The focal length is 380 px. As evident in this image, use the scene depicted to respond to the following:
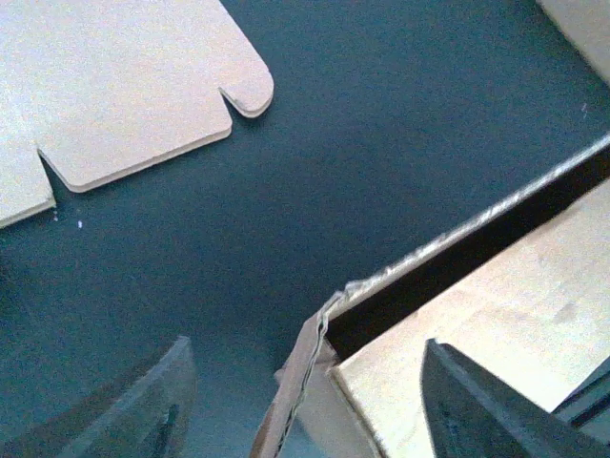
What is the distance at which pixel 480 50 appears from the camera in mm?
496

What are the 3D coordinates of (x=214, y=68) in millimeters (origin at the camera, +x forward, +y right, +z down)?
(403, -99, -176)

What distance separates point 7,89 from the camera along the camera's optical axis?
351 mm

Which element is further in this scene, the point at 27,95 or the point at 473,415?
the point at 27,95

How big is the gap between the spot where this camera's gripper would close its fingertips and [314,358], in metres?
0.009

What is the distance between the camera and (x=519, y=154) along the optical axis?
0.44m

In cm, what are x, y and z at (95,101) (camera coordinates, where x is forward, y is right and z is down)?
(36.2, -20.6, -12.7)

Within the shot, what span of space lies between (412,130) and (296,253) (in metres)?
0.20

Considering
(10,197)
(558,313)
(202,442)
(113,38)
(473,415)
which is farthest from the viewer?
(113,38)

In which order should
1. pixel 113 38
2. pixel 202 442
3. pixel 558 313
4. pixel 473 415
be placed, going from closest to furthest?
pixel 473 415
pixel 558 313
pixel 202 442
pixel 113 38

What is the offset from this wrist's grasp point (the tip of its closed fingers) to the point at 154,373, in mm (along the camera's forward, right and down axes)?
(-23, -30, -6)

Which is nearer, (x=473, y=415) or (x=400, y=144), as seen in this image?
(x=473, y=415)

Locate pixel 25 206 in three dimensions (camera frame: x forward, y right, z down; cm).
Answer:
(30.7, -23.3, -2.1)

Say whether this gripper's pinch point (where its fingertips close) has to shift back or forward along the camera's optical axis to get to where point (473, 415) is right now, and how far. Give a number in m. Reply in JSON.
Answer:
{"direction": "back", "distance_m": 0.031}

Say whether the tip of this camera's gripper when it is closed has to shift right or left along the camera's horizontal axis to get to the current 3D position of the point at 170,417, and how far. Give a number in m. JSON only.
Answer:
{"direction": "left", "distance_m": 0.030}

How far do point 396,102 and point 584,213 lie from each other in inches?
11.36

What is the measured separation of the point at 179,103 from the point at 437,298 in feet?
1.08

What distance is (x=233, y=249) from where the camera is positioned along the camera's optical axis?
1.098 feet

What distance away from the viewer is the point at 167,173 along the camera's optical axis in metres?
0.35

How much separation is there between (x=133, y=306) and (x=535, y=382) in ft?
0.91

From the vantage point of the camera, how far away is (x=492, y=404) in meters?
0.06

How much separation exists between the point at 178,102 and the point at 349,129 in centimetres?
18.0

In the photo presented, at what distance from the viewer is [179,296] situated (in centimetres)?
31.2

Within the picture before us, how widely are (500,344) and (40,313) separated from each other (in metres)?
0.32

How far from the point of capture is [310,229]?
355 mm

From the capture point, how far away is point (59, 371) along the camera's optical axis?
0.907ft

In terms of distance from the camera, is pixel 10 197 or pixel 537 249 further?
pixel 10 197
